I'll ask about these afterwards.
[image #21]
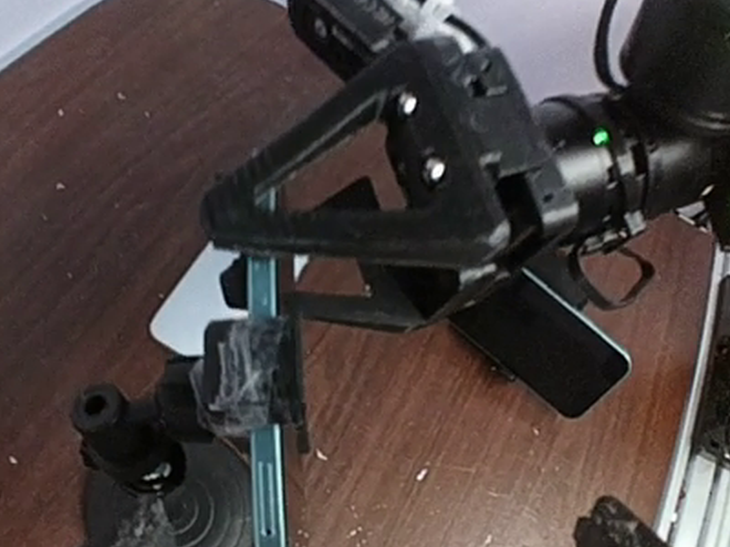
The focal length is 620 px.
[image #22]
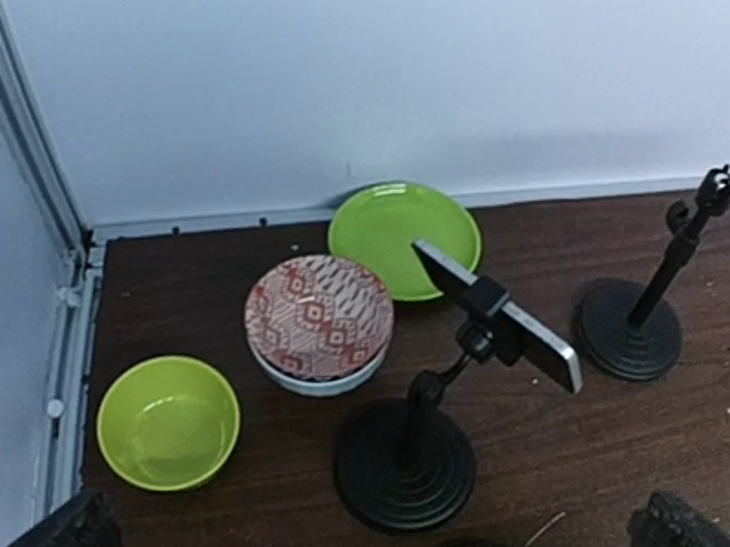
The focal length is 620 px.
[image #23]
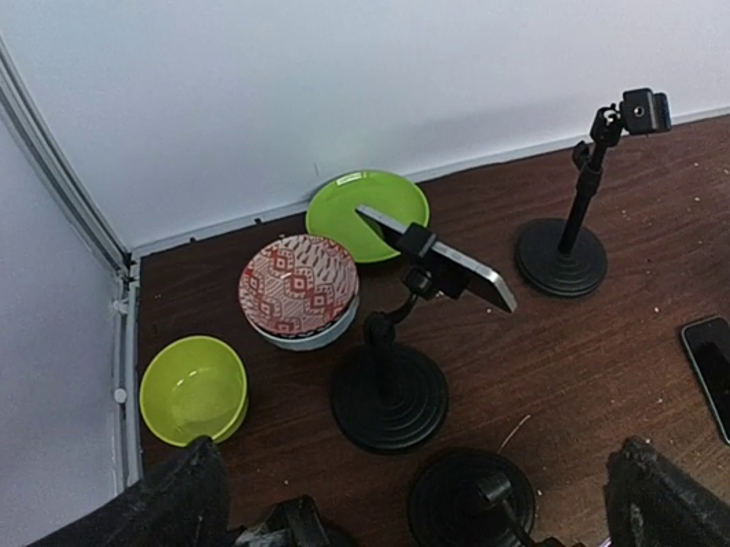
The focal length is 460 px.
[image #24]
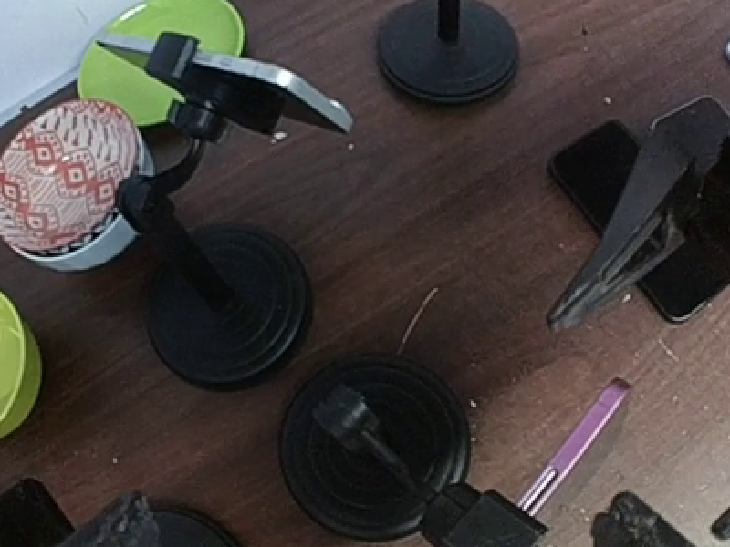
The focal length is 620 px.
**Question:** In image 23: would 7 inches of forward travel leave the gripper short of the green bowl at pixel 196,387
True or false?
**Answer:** true

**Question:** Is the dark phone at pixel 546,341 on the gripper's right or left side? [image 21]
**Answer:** right

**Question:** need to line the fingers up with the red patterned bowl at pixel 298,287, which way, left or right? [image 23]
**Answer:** left

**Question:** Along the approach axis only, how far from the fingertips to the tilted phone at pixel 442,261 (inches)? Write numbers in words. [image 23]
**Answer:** nine inches

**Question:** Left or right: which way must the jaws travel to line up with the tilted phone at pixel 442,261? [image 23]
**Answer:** right

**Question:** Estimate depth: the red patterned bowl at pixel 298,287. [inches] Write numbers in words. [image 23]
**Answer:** nineteen inches

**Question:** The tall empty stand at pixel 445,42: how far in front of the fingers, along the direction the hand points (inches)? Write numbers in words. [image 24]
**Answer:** sixteen inches

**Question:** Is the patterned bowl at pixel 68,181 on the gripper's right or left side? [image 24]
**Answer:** left

